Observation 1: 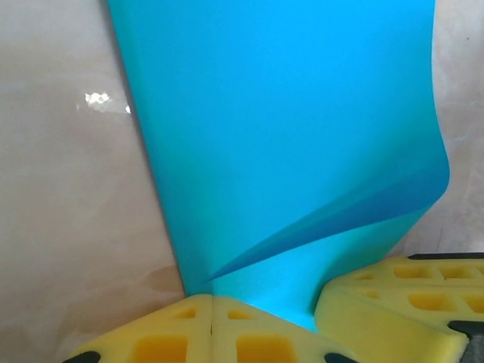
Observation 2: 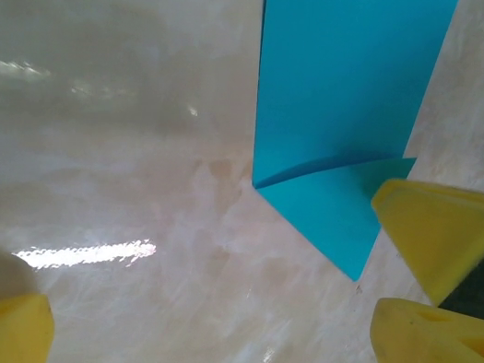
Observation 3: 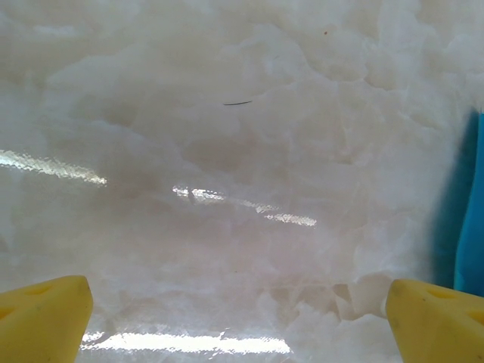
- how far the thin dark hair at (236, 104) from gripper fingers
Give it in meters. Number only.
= 0.081
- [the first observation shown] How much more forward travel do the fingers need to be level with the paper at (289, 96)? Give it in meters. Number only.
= 0.020
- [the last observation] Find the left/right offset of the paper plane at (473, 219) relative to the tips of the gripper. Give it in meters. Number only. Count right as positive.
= 0.140
